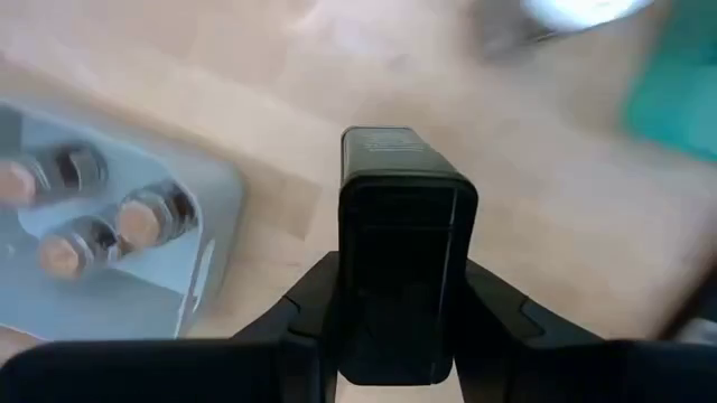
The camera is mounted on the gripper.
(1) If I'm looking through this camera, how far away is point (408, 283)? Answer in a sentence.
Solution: From the lens, point (408, 283) is about 0.08 metres away.
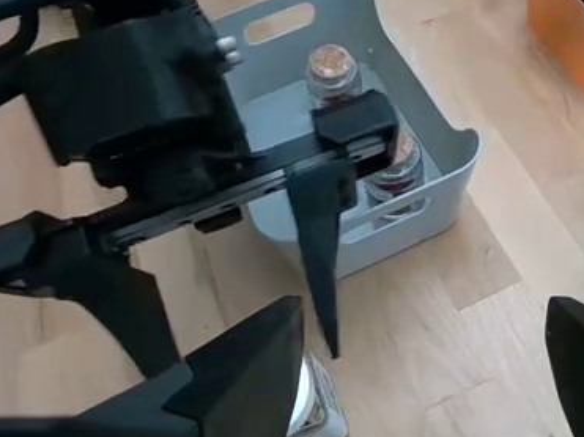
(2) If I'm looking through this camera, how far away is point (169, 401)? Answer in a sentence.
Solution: From the lens, point (169, 401) is about 0.07 metres away.
